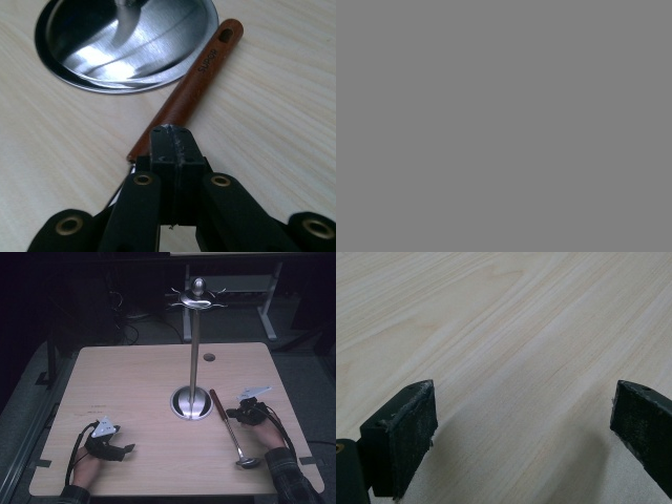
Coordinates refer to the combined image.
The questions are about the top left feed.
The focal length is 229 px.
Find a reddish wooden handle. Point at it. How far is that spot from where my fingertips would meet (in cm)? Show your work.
Where the fingertips would meet: at (163, 143), depth ≈ 11.2 cm
Reddish wooden handle: at (196, 79), depth ≈ 14.0 cm
Forward = object depth - fingertip depth = 14.0 - 11.2 = 2.8 cm
Right of the fingertips ≈ 2.3 cm
Down from the fingertips ≈ -3.7 cm
Distance = sqrt(forward^2 + right^2 + down^2) = sqrt(2.8^2 + 2.3^2 + (-3.7)^2) = 5.2 cm
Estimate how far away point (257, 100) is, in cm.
14.5
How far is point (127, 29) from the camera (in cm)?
17.6
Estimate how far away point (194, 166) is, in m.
0.075
